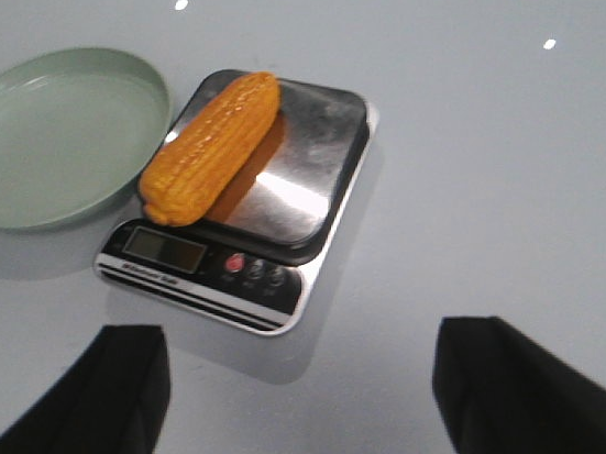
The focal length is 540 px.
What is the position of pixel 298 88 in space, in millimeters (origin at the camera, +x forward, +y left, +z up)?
(406, 3, 104)

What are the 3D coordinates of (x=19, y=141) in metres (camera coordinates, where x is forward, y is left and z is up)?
(0.450, 0.238, 0.072)

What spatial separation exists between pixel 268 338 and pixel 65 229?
0.182 m

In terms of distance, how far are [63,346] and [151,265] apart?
3.07 inches

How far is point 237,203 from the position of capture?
1.161 feet

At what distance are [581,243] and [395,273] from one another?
0.120 m

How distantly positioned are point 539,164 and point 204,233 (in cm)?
24.2

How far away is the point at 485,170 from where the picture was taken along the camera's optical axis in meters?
0.395

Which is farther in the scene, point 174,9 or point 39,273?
point 174,9

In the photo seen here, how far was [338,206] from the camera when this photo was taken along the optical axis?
35.4 centimetres

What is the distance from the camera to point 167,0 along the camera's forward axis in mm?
555

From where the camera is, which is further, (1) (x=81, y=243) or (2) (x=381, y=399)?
(1) (x=81, y=243)

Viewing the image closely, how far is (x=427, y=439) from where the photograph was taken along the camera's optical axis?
0.989 feet

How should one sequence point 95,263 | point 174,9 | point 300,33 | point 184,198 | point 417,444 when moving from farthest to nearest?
point 174,9 > point 300,33 > point 95,263 > point 184,198 > point 417,444

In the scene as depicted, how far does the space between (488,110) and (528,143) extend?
42 mm

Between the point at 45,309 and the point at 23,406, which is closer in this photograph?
the point at 23,406

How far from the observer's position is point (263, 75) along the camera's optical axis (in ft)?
1.210

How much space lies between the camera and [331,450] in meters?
0.304

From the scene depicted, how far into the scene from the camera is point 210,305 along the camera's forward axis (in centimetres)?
33.2

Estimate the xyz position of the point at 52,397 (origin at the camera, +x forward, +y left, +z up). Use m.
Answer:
(0.087, 0.040, -0.027)

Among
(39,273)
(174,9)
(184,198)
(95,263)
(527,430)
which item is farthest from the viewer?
(174,9)

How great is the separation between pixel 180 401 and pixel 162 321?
0.181 ft

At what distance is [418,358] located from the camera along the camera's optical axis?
1.067 feet
